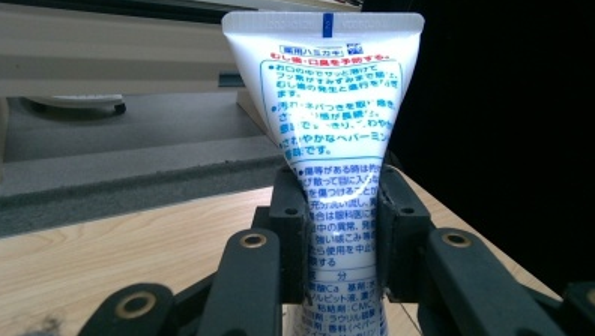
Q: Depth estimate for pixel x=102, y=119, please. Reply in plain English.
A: It's roughly 63.2 in from the lens.
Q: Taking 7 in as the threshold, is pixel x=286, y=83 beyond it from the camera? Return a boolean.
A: False
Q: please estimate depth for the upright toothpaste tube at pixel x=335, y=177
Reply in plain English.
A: That's 3.4 in.
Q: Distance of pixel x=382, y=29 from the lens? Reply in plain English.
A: I'd say 3.8 in.
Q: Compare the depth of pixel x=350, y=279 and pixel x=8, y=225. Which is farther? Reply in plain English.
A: My answer is pixel x=8, y=225.
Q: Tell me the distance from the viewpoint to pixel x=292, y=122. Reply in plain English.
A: Close to 3.5 in.
